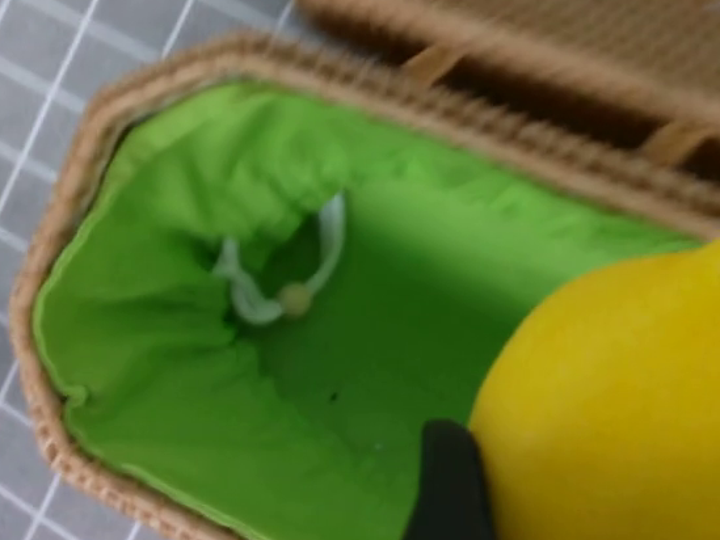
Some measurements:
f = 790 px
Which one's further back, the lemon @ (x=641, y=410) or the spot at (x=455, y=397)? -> The spot at (x=455, y=397) is the farther one.
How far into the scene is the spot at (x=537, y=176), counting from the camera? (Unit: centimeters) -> That's 21 cm.
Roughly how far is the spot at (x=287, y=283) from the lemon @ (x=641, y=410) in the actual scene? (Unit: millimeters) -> Roughly 241 mm in a straight line.
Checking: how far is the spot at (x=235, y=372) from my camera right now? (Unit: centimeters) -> The camera is 31 cm from the spot at (x=235, y=372).
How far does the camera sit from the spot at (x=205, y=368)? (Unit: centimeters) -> It's roughly 30 cm from the lens.
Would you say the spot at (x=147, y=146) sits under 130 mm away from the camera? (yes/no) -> no
